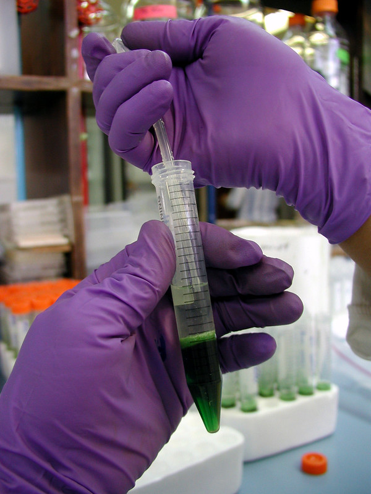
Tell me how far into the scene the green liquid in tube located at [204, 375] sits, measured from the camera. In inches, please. ~11.1 in
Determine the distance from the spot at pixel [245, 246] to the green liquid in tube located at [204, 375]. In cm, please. ~6.4 cm
